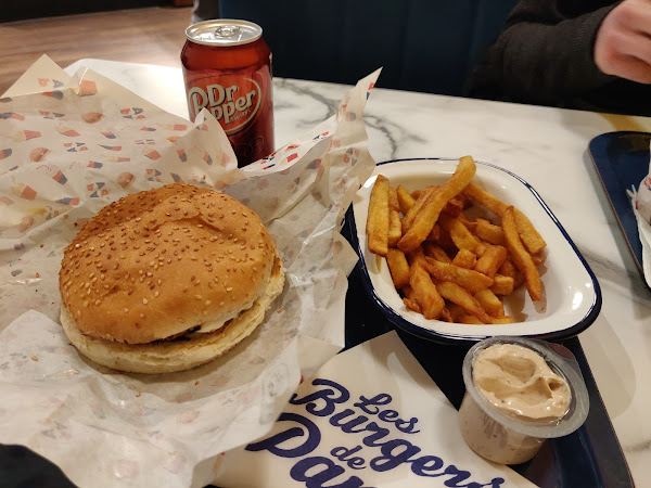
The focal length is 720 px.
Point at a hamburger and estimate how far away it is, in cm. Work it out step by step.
Pixel: (167, 279)
Edges: (61, 313), (273, 244)
Size in the image = √((273 - 61)² + (313 - 244)²) = 223 px
True size ≈ 12.2 cm
Depth = focal length · true size / size in the image = 720 · 12.2 / 223 = 39.4 cm
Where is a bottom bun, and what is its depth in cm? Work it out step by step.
Pixel: (180, 346)
Edges: (85, 355), (280, 292)
Size in the image = √((280 - 85)² + (355 - 292)²) = 205 px
True size ≈ 11.0 cm
Depth = focal length · true size / size in the image = 720 · 11.0 / 205 = 38.6 cm
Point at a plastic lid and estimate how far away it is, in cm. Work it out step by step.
Pixel: (558, 367)
Edges: (463, 359), (587, 411)
Size in the image = √((587 - 463)² + (411 - 359)²) = 134 px
True size ≈ 6.3 cm
Depth = focal length · true size / size in the image = 720 · 6.3 / 134 = 33.9 cm
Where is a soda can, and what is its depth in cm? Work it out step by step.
Pixel: (231, 82)
Edges: (211, 21), (257, 158)
Size in the image = √((257 - 211)² + (158 - 21)²) = 145 px
True size ≈ 9.3 cm
Depth = focal length · true size / size in the image = 720 · 9.3 / 145 = 46.2 cm
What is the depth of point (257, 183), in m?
0.47
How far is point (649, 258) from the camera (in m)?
0.44
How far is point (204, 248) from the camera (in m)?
0.40
